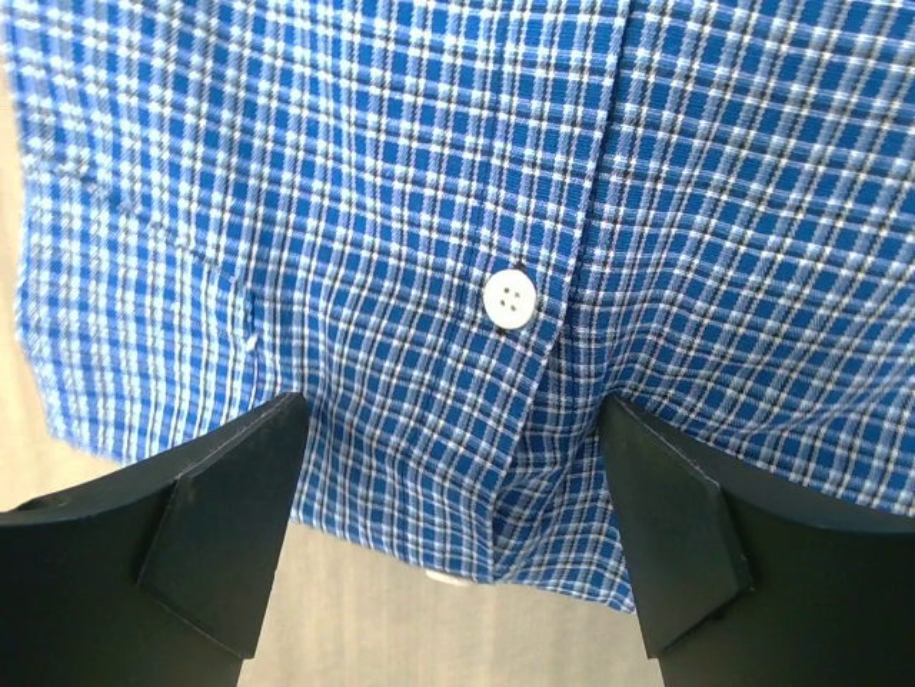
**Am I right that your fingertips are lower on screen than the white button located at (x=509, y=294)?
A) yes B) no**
A

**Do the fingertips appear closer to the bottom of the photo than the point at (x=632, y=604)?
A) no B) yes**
A

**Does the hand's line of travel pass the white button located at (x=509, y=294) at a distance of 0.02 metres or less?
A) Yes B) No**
B

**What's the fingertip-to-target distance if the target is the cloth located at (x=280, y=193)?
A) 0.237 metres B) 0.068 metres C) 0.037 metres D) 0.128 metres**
B

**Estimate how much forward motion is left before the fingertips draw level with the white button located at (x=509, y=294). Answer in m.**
0.007 metres

